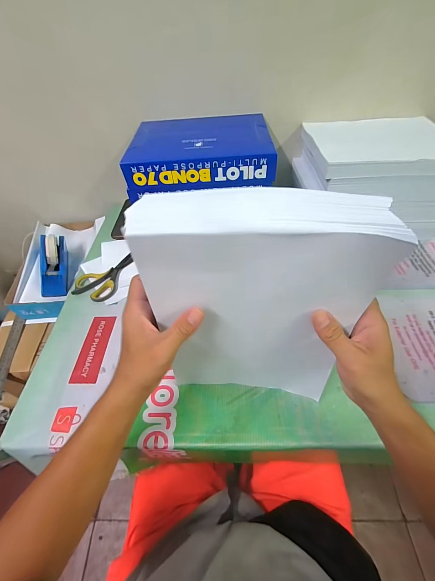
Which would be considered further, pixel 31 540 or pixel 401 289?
pixel 401 289

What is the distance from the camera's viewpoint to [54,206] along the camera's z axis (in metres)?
1.133

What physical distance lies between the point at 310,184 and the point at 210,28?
37.1 centimetres

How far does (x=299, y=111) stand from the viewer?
0.571 m

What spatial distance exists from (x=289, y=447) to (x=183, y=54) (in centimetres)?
74.6

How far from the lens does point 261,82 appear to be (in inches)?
21.93

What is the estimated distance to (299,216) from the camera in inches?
8.86

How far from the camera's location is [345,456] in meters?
0.878

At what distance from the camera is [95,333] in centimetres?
45.5

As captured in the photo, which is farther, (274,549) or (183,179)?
(183,179)

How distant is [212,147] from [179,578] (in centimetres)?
58.7

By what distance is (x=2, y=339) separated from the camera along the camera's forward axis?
2.171 feet

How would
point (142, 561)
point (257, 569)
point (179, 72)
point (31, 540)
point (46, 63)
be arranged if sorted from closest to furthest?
1. point (31, 540)
2. point (257, 569)
3. point (142, 561)
4. point (179, 72)
5. point (46, 63)

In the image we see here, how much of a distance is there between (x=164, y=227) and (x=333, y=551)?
0.478m

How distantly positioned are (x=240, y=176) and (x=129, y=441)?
0.458 m

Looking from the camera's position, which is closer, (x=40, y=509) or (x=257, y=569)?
(x=40, y=509)

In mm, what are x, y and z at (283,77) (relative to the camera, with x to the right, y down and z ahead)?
(140, -453, 543)

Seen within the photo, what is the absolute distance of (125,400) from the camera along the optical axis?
25.6 centimetres

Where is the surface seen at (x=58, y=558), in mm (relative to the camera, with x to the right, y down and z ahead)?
(-147, 248, 236)

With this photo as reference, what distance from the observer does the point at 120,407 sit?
0.257 meters

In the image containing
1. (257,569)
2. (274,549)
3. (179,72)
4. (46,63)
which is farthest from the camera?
(46,63)

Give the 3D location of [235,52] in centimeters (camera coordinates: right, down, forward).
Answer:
(3.8, -50.0, 53.7)

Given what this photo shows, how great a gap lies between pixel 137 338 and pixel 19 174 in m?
1.108
